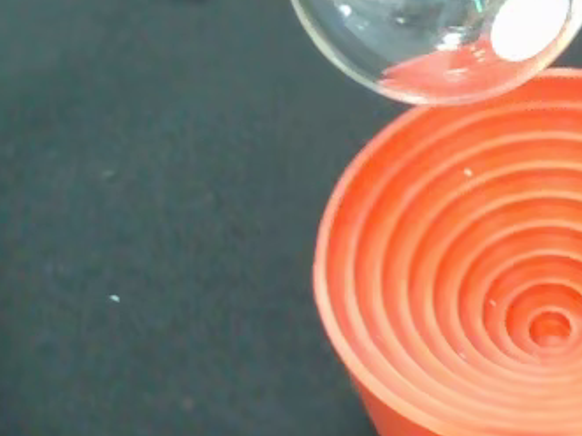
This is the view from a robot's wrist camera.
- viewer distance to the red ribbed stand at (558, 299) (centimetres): 25.9
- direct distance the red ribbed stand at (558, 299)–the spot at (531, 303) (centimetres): 0.7
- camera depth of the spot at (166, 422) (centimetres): 28.1
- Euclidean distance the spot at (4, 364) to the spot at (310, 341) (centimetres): 8.6
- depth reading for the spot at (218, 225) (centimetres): 31.5
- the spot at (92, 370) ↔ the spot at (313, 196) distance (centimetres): 7.8
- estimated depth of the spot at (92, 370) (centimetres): 29.7
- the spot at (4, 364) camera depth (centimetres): 30.5
